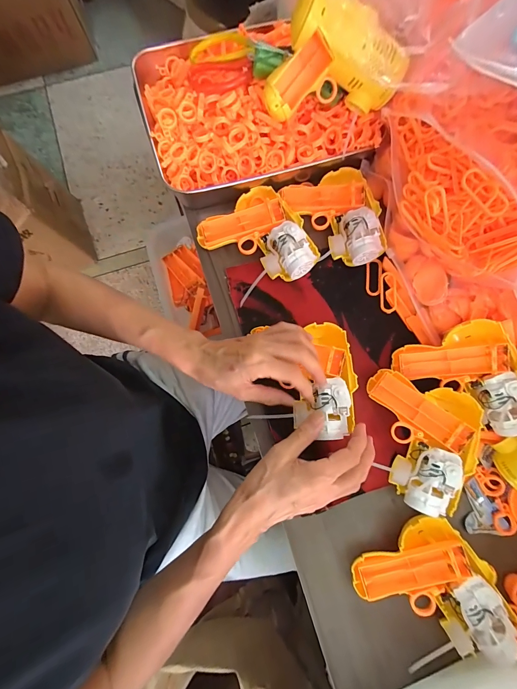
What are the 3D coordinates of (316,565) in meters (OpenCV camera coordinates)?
(0.066, 0.249, 0.328)

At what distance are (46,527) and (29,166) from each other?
3.838 feet

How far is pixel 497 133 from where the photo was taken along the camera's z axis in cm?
29.0

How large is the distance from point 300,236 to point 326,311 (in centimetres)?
10.1

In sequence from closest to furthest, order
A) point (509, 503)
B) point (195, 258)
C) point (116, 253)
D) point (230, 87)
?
1. point (509, 503)
2. point (230, 87)
3. point (195, 258)
4. point (116, 253)

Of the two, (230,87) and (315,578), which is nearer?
(315,578)

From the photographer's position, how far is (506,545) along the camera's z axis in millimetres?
327

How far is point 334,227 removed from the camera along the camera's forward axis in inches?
15.87

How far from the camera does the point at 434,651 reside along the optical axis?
0.294 metres

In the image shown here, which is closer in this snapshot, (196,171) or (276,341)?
(276,341)

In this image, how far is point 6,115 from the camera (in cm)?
132.3

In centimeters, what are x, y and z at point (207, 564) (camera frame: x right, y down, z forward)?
(-4.5, 19.9, 26.6)

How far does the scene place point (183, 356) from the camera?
0.334 m

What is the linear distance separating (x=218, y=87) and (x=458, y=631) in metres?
0.668

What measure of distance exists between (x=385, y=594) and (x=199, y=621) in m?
0.346

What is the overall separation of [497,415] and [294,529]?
26.9 cm

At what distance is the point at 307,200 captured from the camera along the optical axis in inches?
16.41

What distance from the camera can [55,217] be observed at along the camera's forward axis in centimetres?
110.0

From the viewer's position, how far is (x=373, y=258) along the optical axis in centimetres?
38.9

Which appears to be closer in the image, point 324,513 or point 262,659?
point 324,513

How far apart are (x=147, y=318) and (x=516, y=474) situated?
0.448 metres

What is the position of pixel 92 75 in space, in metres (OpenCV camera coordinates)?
(-0.732, -1.194, 1.393)

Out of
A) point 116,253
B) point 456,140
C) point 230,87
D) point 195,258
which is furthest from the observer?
point 116,253
